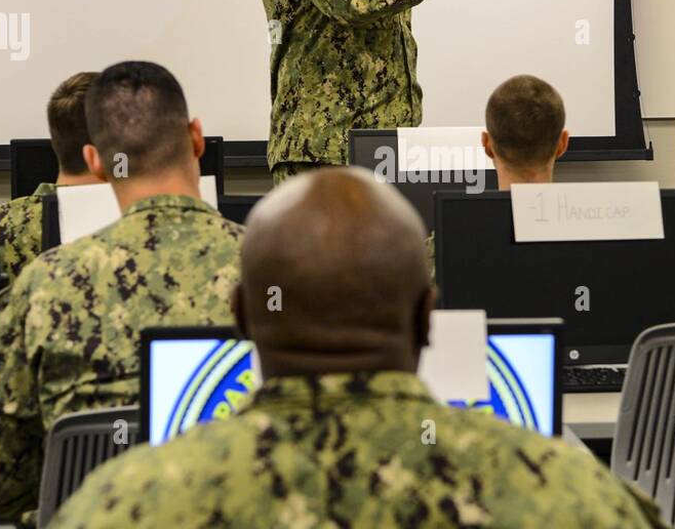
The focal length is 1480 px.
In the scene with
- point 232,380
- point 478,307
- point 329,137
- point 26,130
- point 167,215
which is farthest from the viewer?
point 26,130

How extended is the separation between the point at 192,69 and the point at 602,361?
354cm

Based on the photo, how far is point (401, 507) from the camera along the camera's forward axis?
42.6 inches

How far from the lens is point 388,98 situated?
4.28 metres

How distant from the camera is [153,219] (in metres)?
2.21

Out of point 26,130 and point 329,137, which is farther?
point 26,130

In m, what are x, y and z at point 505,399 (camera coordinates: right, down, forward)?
(0.22, 0.18, 1.97)

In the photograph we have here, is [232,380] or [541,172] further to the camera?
[541,172]

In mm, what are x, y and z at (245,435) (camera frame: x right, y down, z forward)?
(-68, 126, 1108)

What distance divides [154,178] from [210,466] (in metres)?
1.29

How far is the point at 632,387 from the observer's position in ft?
7.49

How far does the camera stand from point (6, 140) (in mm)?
6106

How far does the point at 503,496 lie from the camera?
110 centimetres

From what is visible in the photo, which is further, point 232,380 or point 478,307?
point 478,307

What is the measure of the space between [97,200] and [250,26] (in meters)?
3.50

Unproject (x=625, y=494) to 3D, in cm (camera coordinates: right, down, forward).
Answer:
(23, 18, 116)

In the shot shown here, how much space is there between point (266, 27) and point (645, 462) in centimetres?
420

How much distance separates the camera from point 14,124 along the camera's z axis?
608 centimetres

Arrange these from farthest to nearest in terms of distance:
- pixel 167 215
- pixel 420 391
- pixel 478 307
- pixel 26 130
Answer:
pixel 26 130 > pixel 478 307 > pixel 167 215 > pixel 420 391

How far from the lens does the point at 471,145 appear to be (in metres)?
3.95

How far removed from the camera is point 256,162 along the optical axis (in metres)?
6.18

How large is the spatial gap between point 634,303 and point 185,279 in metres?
1.10

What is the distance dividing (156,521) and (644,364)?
137cm
